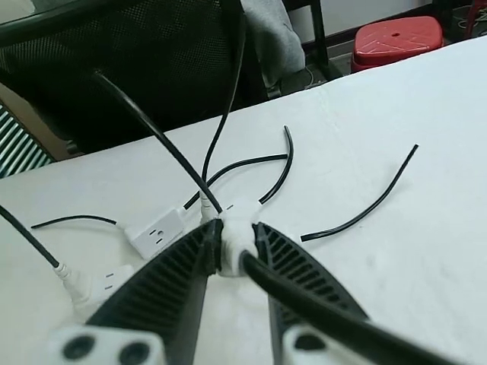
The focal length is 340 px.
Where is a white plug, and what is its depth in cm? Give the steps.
Pixel: (151, 237)
Opposite edges: (133, 245), (183, 225)
Span in the image = √((183 − 133)² + (245 − 225)²) = 54 px
True span ≈ 4.6 cm
Distance from the camera = focal length × true span ÷ span in the image = 340 × 4.6 ÷ 54 = 29.0 cm
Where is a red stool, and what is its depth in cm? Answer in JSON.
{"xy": [386, 42], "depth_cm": 102.3}
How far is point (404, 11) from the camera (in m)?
1.55
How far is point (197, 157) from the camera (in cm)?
40.1
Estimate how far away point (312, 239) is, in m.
0.28
